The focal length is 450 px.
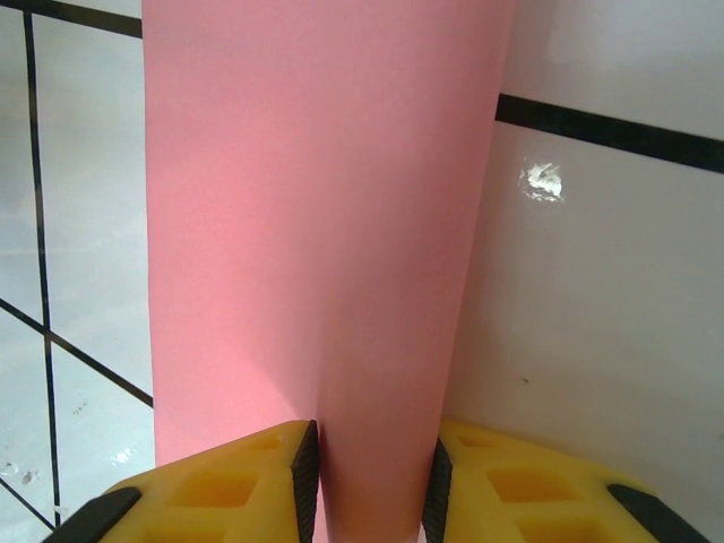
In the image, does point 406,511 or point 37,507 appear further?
point 37,507

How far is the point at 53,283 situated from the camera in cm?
14.3

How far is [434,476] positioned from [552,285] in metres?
0.04

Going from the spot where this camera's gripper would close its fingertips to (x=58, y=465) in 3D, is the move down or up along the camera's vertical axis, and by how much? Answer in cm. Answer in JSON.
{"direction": "down", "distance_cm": 4.0}

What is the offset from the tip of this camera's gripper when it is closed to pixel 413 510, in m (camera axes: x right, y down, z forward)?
(0.008, 0.009, -0.010)

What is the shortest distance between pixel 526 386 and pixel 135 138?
4.11 inches

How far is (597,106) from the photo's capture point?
0.209 feet

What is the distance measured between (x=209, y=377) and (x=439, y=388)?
6.3cm

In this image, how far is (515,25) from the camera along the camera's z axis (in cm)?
6.6

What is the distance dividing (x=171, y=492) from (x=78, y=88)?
104mm

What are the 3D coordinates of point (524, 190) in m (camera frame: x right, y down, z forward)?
(0.026, -0.014, 0.071)

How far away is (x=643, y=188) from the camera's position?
63mm

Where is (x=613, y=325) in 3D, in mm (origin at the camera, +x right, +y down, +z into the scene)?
(40, 8, 70)

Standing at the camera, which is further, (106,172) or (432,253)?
(106,172)

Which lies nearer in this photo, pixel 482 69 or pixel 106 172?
pixel 482 69

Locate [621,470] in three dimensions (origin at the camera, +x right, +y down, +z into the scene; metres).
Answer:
(0.044, 0.033, 0.075)

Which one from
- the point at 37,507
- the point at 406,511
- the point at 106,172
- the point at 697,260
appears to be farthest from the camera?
the point at 37,507

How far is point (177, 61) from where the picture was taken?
0.10 meters

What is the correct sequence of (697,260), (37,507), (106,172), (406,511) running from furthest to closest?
1. (37,507)
2. (106,172)
3. (406,511)
4. (697,260)

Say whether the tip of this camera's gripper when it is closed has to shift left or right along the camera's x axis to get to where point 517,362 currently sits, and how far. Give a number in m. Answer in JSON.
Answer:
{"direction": "right", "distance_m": 0.025}

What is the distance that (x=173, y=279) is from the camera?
11.2cm

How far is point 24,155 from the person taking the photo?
13.2 cm

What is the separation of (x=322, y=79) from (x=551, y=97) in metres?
0.04

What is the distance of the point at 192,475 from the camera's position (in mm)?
70

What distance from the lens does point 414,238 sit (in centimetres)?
7.0

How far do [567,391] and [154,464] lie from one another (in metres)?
0.13

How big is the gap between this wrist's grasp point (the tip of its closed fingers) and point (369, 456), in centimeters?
1.1
